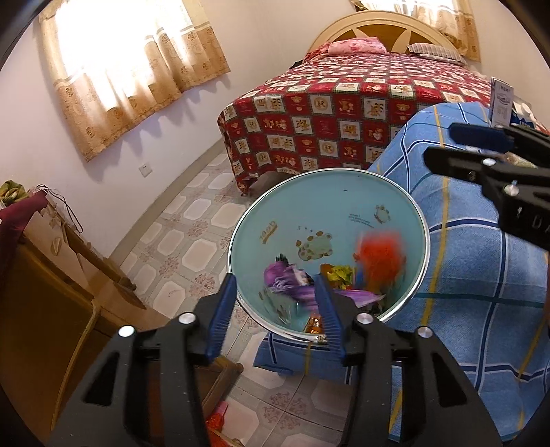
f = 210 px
So how far away from us is the pale blue basin near (x=330, y=209) in this picture?
A) 0.720 meters
B) 0.333 meters
B)
Now find how far the point at (x=288, y=232) is from the pale blue basin near (x=330, y=209).
A) 0.077 meters
B) 0.053 meters
A)
Judging by depth only, is the point at (x=128, y=235) nearer to the viewer than the point at (x=288, y=232)?
A) Yes
B) No
B)
What's the range from the camera to the point at (x=309, y=144)?
A) 1.739 meters
B) 0.863 meters
B)
